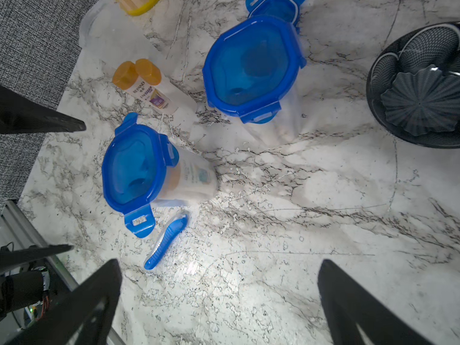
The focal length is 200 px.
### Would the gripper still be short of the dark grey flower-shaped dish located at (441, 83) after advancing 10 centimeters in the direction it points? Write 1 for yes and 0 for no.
1

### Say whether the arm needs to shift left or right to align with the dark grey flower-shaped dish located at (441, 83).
right

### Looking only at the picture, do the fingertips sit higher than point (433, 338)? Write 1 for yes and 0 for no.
1

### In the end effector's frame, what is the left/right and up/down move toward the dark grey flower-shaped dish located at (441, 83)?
right 23.6 centimeters / up 5.6 centimeters

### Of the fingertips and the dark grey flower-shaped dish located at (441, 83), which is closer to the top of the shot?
the dark grey flower-shaped dish located at (441, 83)

